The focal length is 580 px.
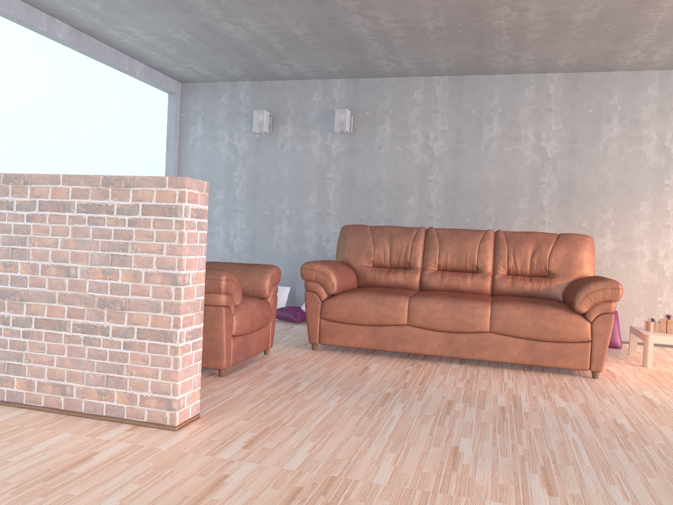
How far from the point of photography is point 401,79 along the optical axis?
583cm

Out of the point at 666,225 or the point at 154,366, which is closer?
the point at 154,366

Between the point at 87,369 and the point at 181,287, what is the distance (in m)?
0.59

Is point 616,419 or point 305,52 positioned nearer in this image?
point 616,419

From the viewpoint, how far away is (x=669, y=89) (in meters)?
5.20

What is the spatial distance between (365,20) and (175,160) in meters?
2.99

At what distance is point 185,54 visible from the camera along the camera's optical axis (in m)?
5.41

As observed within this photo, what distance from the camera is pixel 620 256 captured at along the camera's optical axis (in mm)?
5315

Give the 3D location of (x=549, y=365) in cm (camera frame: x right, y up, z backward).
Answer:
(141, -75, -384)

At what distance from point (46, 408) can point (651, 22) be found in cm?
450

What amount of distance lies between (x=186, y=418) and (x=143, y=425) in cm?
18

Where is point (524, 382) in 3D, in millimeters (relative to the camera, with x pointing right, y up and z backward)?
(1159, -802, -3599)

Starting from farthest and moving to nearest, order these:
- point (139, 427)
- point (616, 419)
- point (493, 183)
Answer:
point (493, 183) > point (616, 419) > point (139, 427)

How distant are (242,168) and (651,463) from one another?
16.1 feet

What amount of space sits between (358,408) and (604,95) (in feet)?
13.3

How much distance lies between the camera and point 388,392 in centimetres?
320

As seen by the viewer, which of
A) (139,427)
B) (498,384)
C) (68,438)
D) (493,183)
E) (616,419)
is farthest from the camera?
(493,183)

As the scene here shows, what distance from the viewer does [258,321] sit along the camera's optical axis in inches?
147

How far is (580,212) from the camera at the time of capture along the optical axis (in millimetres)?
5400

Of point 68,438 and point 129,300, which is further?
point 129,300

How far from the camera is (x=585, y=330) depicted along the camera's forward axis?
3.77 metres

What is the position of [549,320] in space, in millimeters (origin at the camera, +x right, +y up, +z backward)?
(1393, -446, -3819)

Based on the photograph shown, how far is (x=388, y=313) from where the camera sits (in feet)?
13.5
